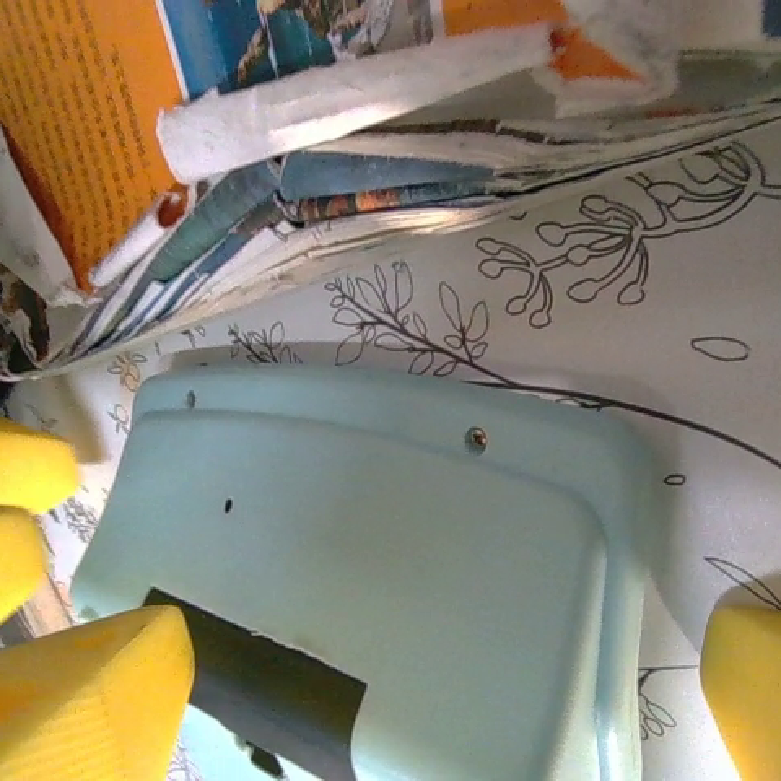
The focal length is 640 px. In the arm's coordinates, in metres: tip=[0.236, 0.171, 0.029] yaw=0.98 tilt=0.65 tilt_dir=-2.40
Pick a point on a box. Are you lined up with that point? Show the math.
Box: at (391, 554)
Where the gripper would land if lowered vertically: (452, 632)
Gap right in the picture ≈ -0.009 m
Gap up in the picture ≈ 0.011 m
Picture right, in the arm's axes = (cos(yaw), sin(yaw)) = (cos(0.98), sin(0.98)) = (0.557, 0.830)
Picture up, in the arm's axes = (-sin(yaw), cos(yaw)) = (-0.830, 0.557)
Move = gap right × picture right + gap up × picture up = -0.009 × (0.557, 0.830) + 0.011 × (-0.830, 0.557) = (-0.014, -0.001) m
Target = tip + move = (0.236, 0.171) + (-0.014, -0.001) = (0.222, 0.170) m
Distance to move = √((-0.014)² + (-0.001)²) = 0.014 m
Lined up (within 0.02 m)? 0.014 < 0.02, so yes
